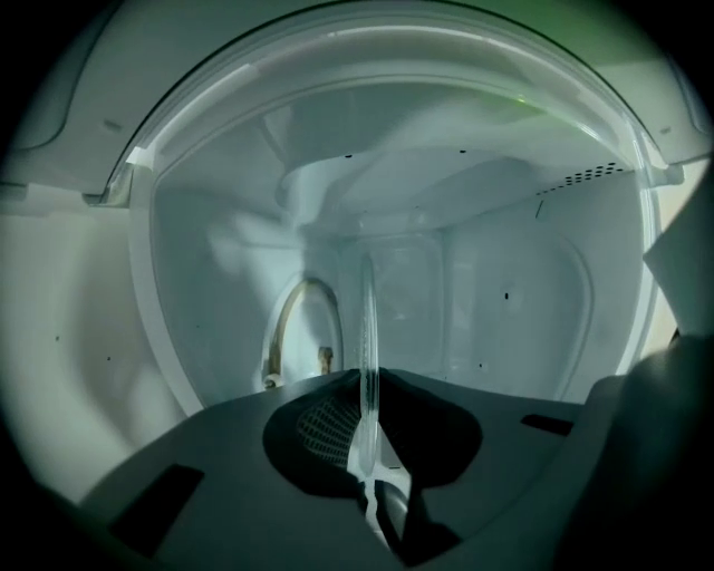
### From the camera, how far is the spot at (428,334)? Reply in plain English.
The estimated depth of the spot at (428,334) from the camera is 10.6 in.

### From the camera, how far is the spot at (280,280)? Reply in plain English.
The estimated depth of the spot at (280,280) from the camera is 5.4 in.

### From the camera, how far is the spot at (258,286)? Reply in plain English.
The estimated depth of the spot at (258,286) from the camera is 4.4 in.

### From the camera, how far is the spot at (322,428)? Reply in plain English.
The estimated depth of the spot at (322,428) from the camera is 2.6 in.

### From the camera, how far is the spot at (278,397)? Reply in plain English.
The estimated depth of the spot at (278,397) from the camera is 2.6 in.

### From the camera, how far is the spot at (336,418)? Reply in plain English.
The estimated depth of the spot at (336,418) from the camera is 3.0 in.

